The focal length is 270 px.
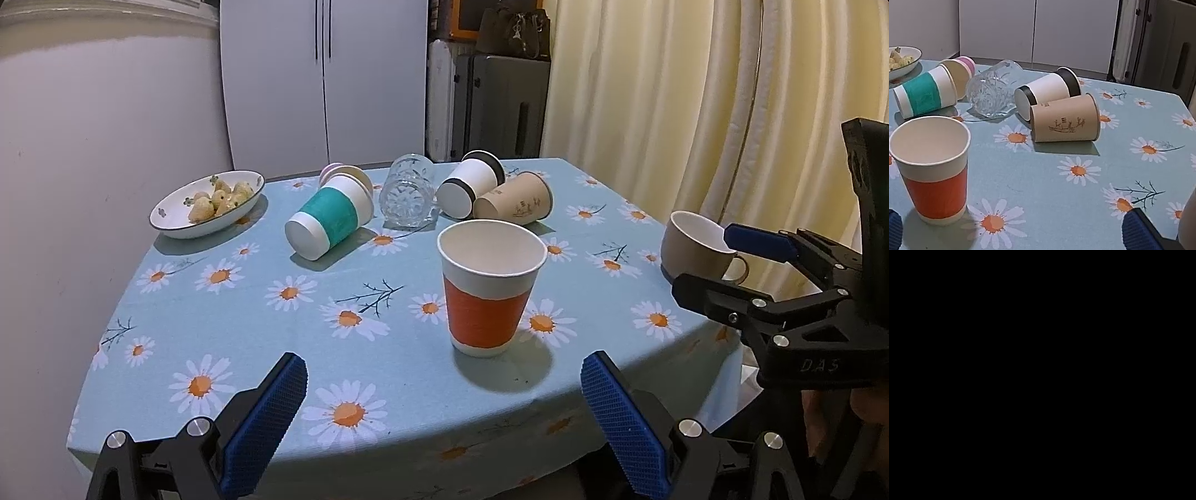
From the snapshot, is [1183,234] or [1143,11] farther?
[1143,11]

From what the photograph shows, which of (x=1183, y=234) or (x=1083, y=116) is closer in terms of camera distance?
(x=1183, y=234)

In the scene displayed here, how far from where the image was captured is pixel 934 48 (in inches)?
58.20

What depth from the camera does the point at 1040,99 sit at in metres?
0.408

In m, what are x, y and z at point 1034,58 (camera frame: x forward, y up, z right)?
(1.742, 0.429, -0.050)

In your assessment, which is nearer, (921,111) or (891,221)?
(891,221)

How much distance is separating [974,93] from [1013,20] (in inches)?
52.74

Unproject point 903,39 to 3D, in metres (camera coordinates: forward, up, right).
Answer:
(1.144, 0.417, -0.655)

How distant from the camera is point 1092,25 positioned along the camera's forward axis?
1.585 m

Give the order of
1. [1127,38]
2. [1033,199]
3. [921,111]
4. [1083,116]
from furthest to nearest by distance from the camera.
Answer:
1. [1127,38]
2. [921,111]
3. [1083,116]
4. [1033,199]

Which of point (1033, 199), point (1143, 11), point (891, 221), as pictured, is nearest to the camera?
point (891, 221)

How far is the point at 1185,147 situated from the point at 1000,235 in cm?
33.7

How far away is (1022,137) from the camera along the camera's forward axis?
395 mm

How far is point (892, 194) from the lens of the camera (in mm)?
270

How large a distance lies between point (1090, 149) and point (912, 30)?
1.200m

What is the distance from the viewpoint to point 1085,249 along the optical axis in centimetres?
24.4

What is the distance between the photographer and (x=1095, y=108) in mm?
363

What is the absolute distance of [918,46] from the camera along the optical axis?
1298 millimetres

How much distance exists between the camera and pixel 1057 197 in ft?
0.991

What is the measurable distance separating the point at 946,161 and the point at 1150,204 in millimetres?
238

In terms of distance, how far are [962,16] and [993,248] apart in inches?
66.79

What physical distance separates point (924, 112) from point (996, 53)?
1.417m

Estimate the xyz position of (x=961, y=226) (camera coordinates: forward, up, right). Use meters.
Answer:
(0.252, -0.101, -0.079)
